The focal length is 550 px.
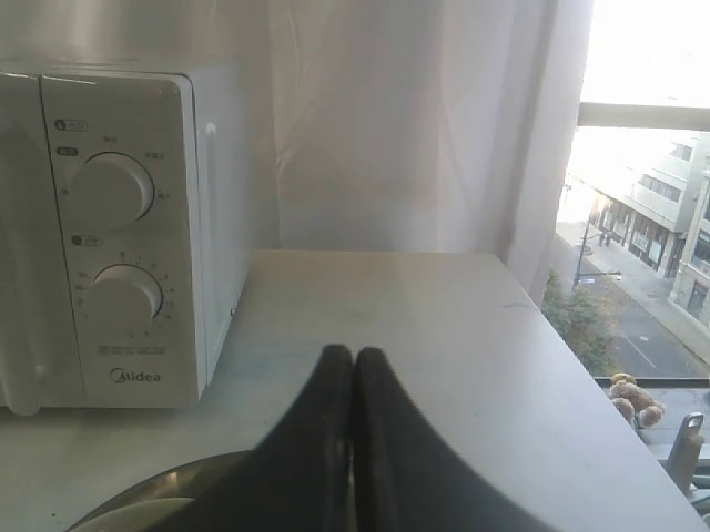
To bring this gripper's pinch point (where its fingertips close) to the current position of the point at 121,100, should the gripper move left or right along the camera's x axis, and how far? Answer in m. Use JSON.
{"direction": "left", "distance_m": 0.127}

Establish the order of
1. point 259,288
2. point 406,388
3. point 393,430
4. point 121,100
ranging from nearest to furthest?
point 393,430 → point 121,100 → point 406,388 → point 259,288

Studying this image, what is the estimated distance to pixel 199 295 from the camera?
0.37 m

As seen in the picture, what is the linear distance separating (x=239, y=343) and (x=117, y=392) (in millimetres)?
127

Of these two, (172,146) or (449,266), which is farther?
(449,266)

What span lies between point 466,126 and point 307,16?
0.23 meters

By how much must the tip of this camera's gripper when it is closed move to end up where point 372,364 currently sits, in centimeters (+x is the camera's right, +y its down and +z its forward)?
(0.4, -0.8, -1.3)

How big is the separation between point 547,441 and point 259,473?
353mm

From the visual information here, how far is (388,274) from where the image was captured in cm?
64.0

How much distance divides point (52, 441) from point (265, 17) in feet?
1.53

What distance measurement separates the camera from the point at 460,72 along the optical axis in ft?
2.11

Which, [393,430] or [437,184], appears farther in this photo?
[437,184]

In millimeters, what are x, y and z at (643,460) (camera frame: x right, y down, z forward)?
(188, 142, 358)

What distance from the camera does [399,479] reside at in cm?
7.0

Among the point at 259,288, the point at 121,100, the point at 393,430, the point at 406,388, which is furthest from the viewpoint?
the point at 259,288

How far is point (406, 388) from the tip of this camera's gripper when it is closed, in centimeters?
32.1

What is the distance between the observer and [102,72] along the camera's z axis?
30.6 centimetres

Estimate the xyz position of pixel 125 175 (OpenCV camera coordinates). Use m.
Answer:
(-0.129, -0.038, 0.311)

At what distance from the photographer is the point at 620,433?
1.255 ft

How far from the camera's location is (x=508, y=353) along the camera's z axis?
1.578 feet

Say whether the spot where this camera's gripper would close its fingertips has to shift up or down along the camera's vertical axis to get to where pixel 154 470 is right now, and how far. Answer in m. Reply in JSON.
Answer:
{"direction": "down", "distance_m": 0.112}

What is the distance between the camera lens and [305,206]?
0.69 m

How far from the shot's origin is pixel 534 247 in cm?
72.2

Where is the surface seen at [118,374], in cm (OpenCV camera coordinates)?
(-15.9, 8.9, 37.2)

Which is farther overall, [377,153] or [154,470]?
[377,153]

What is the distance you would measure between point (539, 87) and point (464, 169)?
12.7cm

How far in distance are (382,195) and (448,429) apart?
0.36 metres
